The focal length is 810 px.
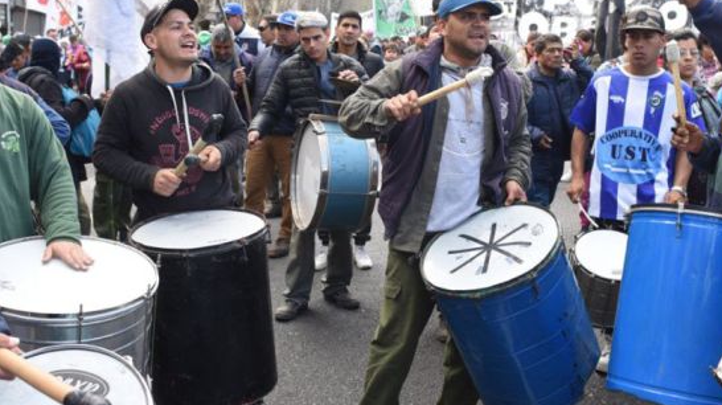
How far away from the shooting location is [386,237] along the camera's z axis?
12.6ft

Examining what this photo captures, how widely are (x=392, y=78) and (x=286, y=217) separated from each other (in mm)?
3645

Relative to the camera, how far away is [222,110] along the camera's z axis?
13.8 ft

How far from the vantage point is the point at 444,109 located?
3.66 meters

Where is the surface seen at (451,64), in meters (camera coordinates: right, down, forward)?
(0.42, -0.64, 3.75)

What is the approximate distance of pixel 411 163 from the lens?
3676 mm

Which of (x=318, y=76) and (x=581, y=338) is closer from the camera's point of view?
(x=581, y=338)

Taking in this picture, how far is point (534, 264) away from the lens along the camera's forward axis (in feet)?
10.1

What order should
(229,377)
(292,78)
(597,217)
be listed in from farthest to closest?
(292,78), (597,217), (229,377)

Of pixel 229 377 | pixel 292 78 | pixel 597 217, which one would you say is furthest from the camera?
pixel 292 78

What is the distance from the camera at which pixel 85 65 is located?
1195cm

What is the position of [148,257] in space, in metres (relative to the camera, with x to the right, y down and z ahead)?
(-0.83, 0.21, 3.21)

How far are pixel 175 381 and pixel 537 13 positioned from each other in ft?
37.4

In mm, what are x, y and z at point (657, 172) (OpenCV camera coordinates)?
(1773, -178, 4796)

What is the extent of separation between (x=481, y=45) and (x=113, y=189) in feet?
8.83

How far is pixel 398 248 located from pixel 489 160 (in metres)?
0.62

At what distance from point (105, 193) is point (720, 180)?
12.3ft

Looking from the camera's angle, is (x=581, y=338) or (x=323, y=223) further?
(x=323, y=223)

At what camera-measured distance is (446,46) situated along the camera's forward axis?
3.77 m

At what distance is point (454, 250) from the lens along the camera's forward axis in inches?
137

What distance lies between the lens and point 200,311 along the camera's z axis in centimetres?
351

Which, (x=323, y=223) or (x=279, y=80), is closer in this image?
(x=323, y=223)

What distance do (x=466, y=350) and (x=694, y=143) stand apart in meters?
1.53
